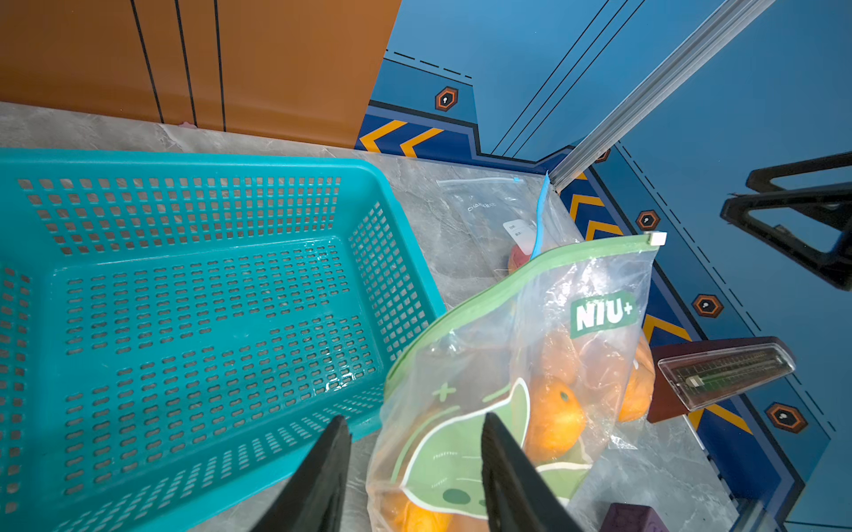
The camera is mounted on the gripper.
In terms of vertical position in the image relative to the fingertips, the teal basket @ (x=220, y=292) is further up.
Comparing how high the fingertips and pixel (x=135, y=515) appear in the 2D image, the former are higher.
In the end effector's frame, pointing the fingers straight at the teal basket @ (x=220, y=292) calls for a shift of 21 cm left and 9 cm down.
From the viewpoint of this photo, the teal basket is 32 cm away.
